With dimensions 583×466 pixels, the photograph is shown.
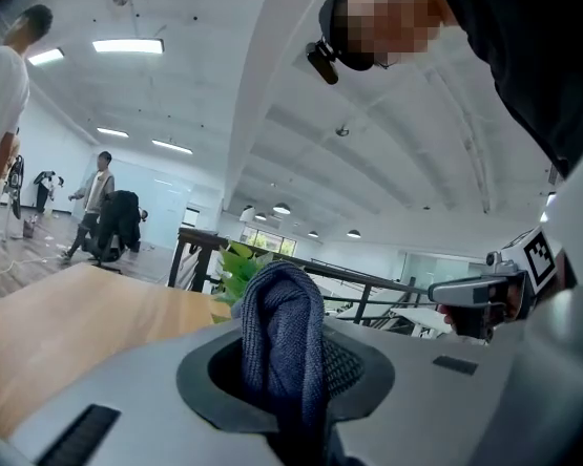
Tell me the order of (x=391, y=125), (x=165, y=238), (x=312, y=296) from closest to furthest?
(x=312, y=296), (x=391, y=125), (x=165, y=238)

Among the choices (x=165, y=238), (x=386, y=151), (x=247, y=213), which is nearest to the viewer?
(x=247, y=213)

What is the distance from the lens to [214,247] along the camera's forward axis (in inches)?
32.48

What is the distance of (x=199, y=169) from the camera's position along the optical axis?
4337mm

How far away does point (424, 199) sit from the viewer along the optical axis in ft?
13.29

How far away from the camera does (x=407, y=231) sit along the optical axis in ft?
16.25

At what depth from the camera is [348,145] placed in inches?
126.12

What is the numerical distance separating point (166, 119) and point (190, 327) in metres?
5.16

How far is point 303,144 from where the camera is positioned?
351.8 centimetres

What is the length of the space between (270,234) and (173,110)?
4.87 meters

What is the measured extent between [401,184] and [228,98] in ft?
15.26

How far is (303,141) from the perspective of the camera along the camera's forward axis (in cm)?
341.2

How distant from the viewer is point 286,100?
242.7 centimetres

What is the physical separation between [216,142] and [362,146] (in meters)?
3.71

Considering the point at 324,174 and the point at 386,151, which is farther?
the point at 324,174

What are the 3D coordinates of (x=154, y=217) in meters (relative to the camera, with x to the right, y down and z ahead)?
(-3.897, -0.482, 3.651)

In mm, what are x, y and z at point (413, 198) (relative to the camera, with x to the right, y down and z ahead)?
(3796, -1088, 4298)

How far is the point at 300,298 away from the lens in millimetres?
81

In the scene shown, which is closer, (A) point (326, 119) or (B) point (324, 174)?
(A) point (326, 119)

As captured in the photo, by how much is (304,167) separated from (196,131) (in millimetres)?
3157

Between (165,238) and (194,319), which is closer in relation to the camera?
(194,319)

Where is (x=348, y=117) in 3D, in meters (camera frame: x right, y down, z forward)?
(1.038, -2.089, 2.457)

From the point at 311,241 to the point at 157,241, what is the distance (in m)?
5.42
